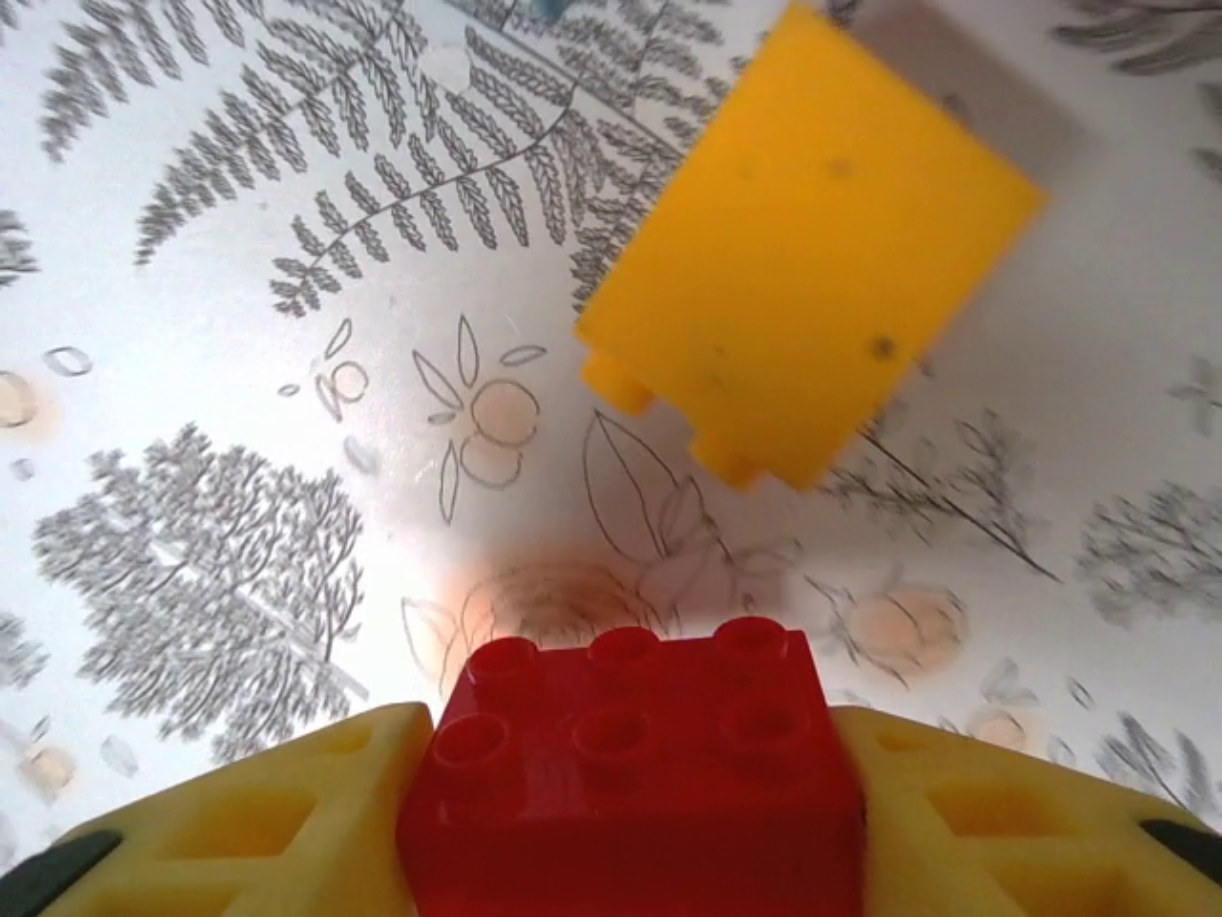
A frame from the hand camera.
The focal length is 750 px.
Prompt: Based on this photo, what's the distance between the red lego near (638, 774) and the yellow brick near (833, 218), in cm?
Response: 6.0 cm

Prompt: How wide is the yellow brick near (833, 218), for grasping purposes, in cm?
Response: 3.8 cm

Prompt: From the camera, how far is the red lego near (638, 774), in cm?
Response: 7.7 cm

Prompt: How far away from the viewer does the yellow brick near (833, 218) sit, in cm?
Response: 7.4 cm

